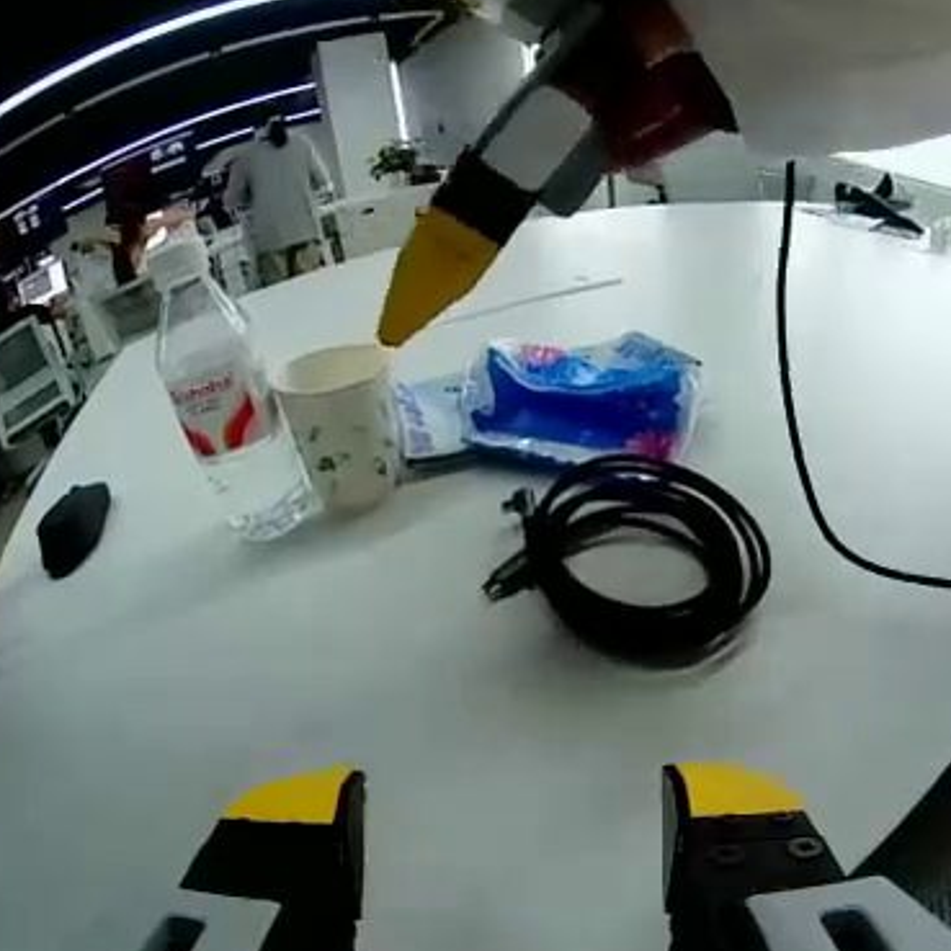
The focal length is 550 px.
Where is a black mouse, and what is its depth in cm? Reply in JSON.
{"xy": [70, 529], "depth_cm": 30.8}
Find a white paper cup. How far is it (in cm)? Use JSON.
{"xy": [333, 393], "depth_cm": 25.4}
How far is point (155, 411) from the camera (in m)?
0.51
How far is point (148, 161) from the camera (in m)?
2.00
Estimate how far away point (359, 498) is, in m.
0.30
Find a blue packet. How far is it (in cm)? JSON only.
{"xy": [539, 405], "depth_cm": 32.4}
